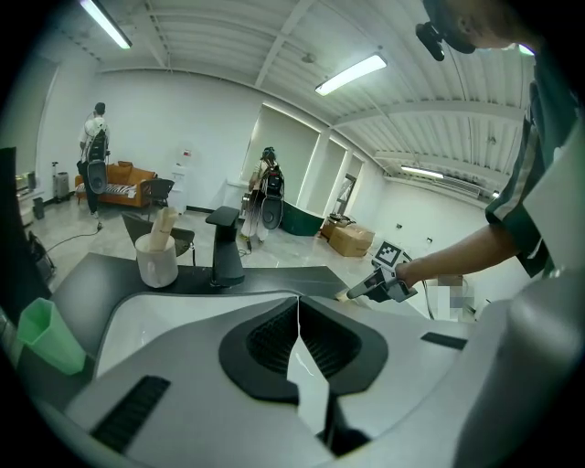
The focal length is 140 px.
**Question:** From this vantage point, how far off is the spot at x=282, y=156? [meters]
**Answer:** 2.947 meters

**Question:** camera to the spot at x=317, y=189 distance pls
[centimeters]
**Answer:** 370.6 centimeters

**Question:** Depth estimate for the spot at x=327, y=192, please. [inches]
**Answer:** 153.0 inches

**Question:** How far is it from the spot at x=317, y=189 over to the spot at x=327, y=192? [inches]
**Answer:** 14.7 inches

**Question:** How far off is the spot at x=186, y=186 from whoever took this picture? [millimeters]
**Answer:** 2084 millimeters

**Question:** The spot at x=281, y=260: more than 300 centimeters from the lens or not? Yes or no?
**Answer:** no

